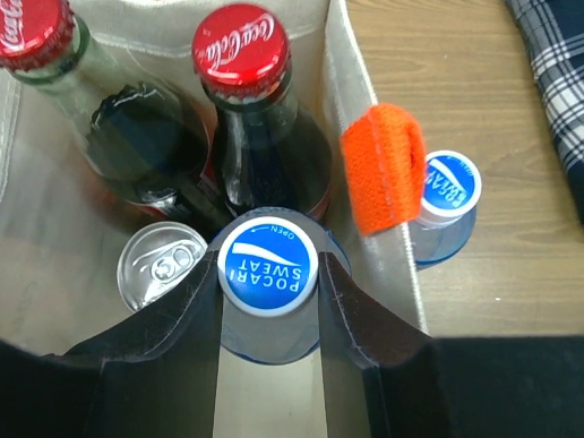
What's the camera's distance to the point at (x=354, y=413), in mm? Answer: 71
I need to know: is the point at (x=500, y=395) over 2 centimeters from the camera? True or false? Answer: true
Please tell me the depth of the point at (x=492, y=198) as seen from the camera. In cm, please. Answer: 39.5
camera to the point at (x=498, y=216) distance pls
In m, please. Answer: 0.392
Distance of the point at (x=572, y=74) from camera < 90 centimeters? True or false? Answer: true
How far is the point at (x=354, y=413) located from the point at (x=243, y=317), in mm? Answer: 75
